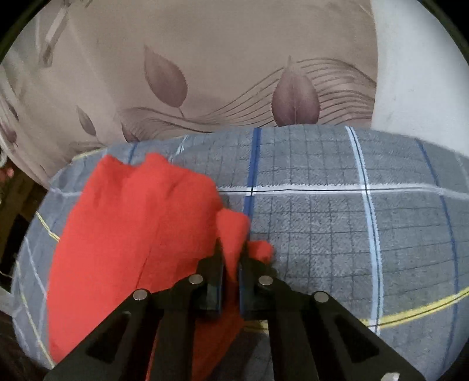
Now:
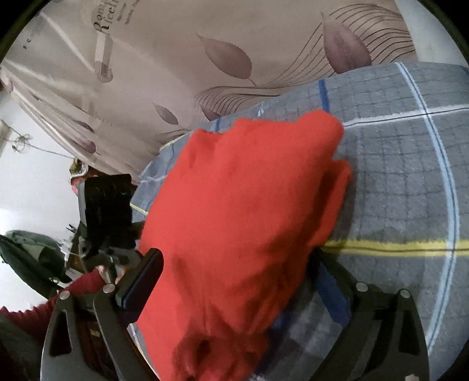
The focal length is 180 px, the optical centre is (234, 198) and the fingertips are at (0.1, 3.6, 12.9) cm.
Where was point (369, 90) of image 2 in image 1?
[309, 153]
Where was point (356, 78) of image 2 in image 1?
[298, 136]
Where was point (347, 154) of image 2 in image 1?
[269, 226]
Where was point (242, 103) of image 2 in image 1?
[164, 131]
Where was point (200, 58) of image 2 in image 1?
[136, 72]
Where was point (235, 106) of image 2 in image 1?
[157, 132]
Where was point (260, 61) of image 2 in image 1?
[197, 92]
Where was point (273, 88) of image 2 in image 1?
[202, 123]
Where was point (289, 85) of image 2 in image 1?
[219, 123]
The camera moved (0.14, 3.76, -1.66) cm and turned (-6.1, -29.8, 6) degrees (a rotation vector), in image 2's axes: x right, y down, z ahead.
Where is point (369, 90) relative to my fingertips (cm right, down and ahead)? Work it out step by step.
Match in image 1: (309, 153)
Lens distortion: too large to triangulate
Estimated depth ≈ 11.3 cm
Right of the camera ≈ 13.2 cm
Down from the camera ≈ -10.5 cm
Offset = (right, down, depth) − fingertips = (13.2, -10.5, 11.3) − (0.1, 3.6, 12.9) = (13.1, -14.1, -1.6) cm
Between the fingers? no
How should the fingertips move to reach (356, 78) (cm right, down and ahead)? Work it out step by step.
Match in image 1: (298, 136)
Lens distortion: too large to triangulate
Estimated depth ≈ 12.6 cm
Right of the camera ≈ 13.1 cm
Down from the camera ≈ -12.8 cm
Offset = (right, down, depth) − fingertips = (13.1, -12.8, 12.6) − (0.1, 3.6, 12.9) = (13.0, -16.4, -0.3) cm
Between the fingers? no
